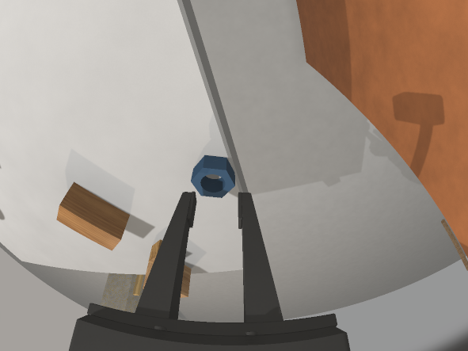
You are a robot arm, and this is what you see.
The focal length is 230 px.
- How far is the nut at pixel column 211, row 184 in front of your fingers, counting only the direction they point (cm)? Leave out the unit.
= 2
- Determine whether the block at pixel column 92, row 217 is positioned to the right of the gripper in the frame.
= no
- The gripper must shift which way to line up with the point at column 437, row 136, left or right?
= right
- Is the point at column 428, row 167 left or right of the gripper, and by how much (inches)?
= 12 to the right
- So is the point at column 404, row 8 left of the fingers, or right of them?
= right
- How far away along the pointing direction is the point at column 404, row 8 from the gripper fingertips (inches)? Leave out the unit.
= 8
